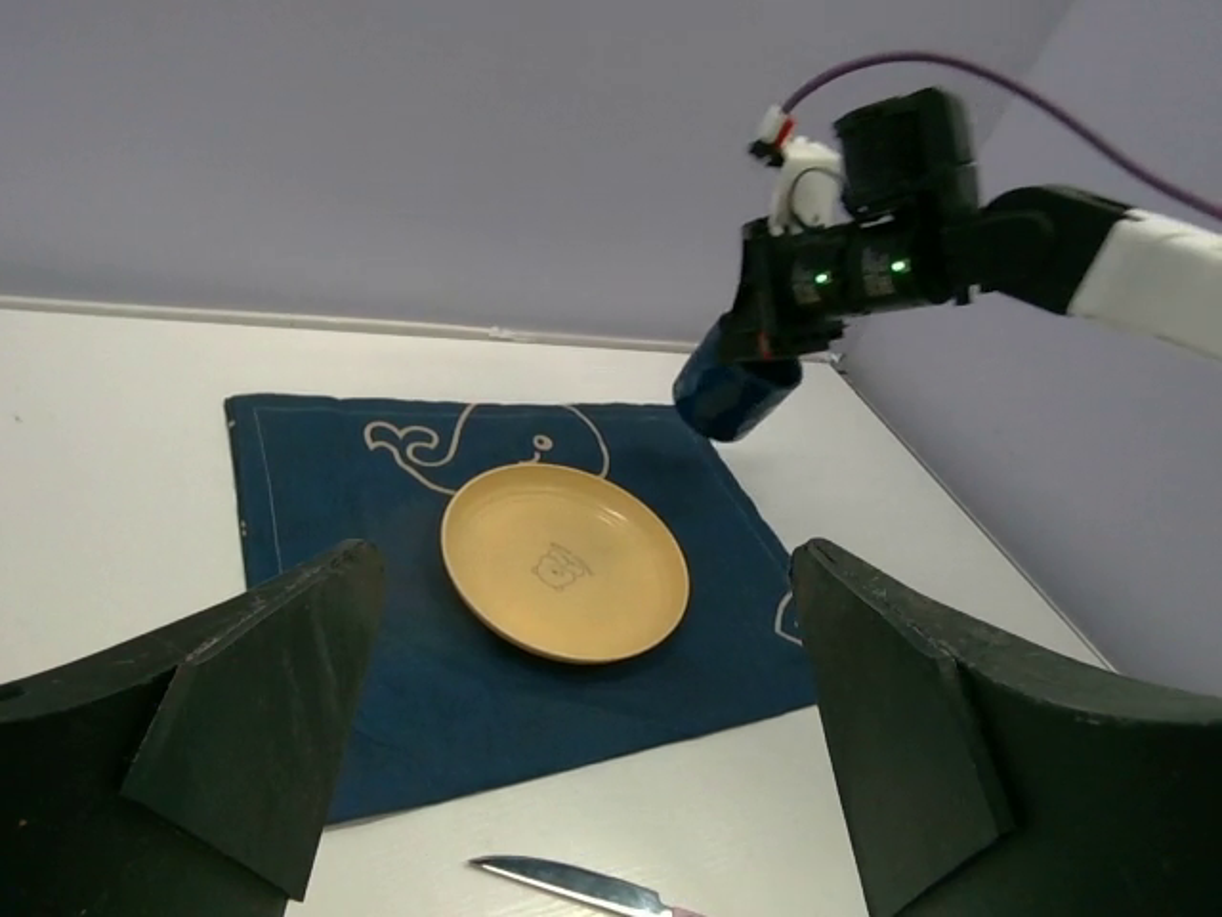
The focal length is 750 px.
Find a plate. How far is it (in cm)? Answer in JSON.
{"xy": [562, 562], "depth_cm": 59.6}
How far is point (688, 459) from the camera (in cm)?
76.6
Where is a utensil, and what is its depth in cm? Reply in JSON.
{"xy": [527, 874], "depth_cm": 41.7}
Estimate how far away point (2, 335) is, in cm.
57.7
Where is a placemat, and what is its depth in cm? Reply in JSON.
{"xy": [464, 715], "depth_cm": 47.2}
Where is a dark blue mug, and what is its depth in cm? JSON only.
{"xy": [722, 400], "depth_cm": 62.7}
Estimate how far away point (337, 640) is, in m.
0.127
